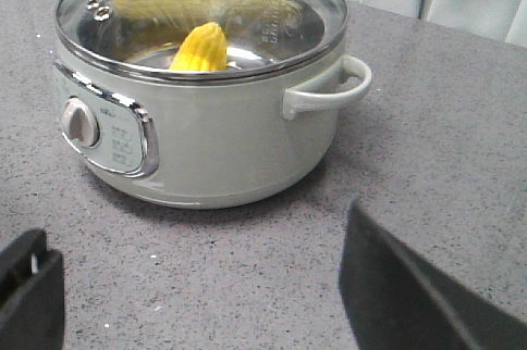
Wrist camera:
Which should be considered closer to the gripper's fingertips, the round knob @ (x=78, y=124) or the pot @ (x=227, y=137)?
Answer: the pot
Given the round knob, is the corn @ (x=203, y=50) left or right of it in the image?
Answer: right
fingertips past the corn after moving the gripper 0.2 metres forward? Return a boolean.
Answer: false
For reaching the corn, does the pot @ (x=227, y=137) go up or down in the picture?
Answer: up
